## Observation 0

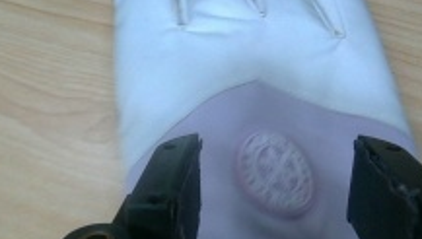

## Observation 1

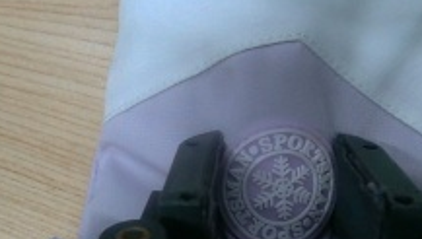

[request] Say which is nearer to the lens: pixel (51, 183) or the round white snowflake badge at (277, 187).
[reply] I'd say the round white snowflake badge at (277, 187).
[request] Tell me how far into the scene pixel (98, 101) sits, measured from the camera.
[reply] The depth is 14.4 centimetres.
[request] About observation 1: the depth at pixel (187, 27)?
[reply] It's about 11.2 centimetres away.
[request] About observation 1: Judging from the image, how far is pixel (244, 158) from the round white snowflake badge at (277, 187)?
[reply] Just about 1.0 centimetres.
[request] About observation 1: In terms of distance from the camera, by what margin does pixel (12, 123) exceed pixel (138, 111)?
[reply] Roughly 4.1 centimetres farther from the camera.
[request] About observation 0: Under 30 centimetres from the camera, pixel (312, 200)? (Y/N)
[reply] Y.
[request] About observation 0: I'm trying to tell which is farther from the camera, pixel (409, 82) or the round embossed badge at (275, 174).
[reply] Pixel (409, 82) is deeper.
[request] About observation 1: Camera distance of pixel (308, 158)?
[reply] The camera is 9.1 centimetres from pixel (308, 158).
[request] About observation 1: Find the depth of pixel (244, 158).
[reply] About 9.3 centimetres.
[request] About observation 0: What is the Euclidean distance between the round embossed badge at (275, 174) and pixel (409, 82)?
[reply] Approximately 10.8 centimetres.
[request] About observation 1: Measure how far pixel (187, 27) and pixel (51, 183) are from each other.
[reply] About 6.8 centimetres, straight-line.
